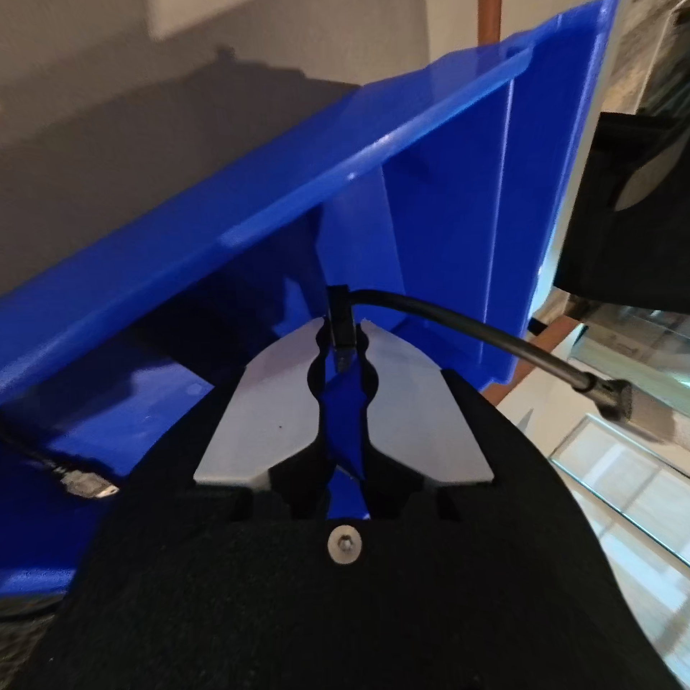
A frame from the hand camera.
the spot at 13,12 distance from viewpoint: 8.6 cm
the spot at 295,468 camera distance: 6.7 cm
the spot at 531,433 to the spot at 673,338 straight line: 158.6 cm
